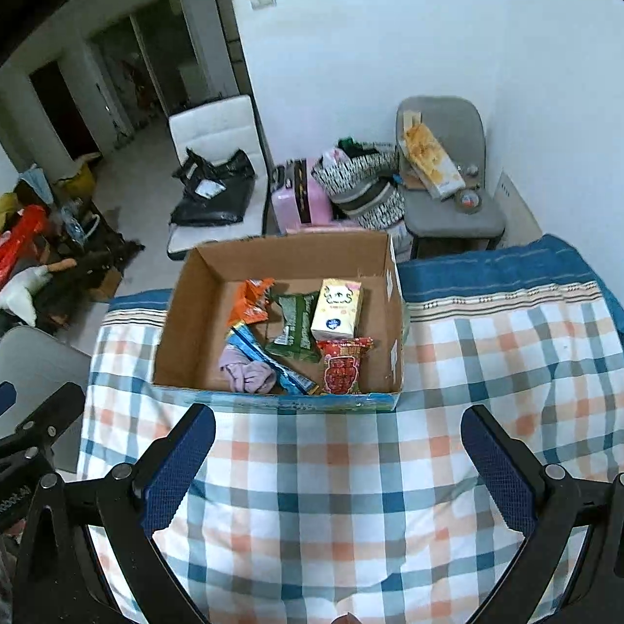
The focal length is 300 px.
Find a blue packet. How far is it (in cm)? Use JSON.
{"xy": [271, 364], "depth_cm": 43.6}
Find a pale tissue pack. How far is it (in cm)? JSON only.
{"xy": [336, 308], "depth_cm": 44.8}
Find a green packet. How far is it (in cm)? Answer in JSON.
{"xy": [295, 326], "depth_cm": 44.7}
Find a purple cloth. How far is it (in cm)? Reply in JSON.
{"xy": [246, 372], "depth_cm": 41.0}
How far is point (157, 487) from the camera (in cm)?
6.2
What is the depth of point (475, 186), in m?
1.06
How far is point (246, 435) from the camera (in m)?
0.41
